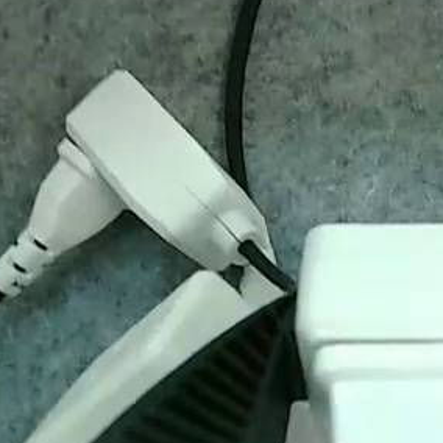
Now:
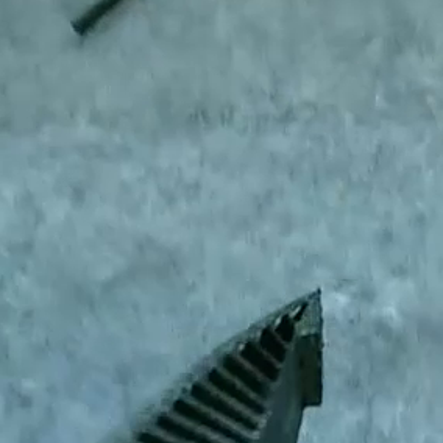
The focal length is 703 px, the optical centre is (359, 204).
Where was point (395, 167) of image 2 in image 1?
out of view
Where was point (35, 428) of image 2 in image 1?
out of view
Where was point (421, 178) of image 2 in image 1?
out of view
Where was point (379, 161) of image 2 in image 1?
out of view
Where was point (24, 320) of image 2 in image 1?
out of view
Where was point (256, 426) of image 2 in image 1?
on the gripper
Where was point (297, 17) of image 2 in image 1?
out of view
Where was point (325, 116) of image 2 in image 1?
out of view
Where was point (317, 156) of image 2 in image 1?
out of view
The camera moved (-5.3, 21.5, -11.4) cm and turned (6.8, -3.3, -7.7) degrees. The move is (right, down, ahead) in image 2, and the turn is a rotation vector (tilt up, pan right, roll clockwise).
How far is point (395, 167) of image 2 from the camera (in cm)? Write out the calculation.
Match in image 1: out of view, so can't triangulate
Depth by eye ≈ 21.5 cm
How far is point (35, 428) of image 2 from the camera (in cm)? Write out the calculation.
Match in image 1: out of view, so can't triangulate
Depth by eye ≈ 18.6 cm
